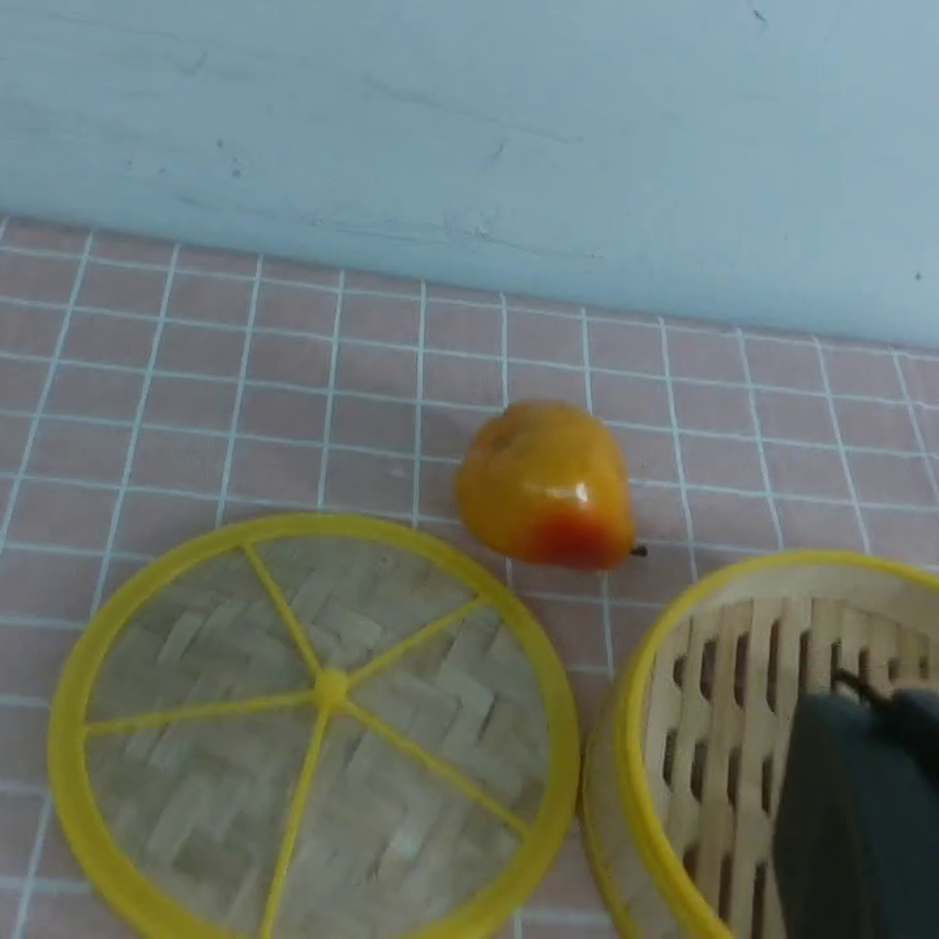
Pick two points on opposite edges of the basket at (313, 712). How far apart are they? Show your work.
Actual size ~ 21.5 cm
Edges: (50, 726), (577, 726)
Apparent size = 577 - 50 = 527 px
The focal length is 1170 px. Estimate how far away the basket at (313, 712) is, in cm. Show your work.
Depth = focal length * actual size / apparent size = 1170 * 21.5 / 527 = 47.7 cm
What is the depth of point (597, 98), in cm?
59.2
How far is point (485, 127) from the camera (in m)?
0.607
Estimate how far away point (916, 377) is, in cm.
70.5
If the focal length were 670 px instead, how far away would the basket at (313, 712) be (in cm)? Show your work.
Depth = focal length * actual size / apparent size = 670 * 21.5 / 527 = 27.3 cm
